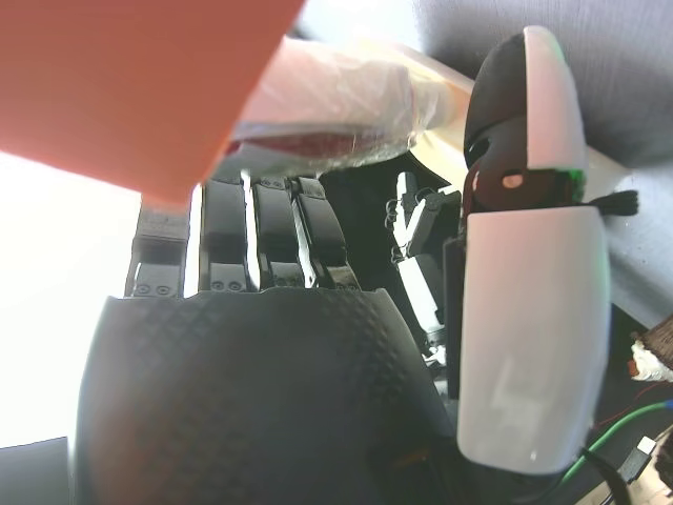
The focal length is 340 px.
pixel (437, 210) camera range:
0.366 m.
farthest of pixel (17, 265) and pixel (69, 321):
Pixel (69, 321).
more distant: pixel (56, 392) or pixel (636, 343):
Pixel (56, 392).
pixel (311, 29) depth estimate:
0.397 m.
d(pixel (56, 392), pixel (437, 210)):
0.692 m.
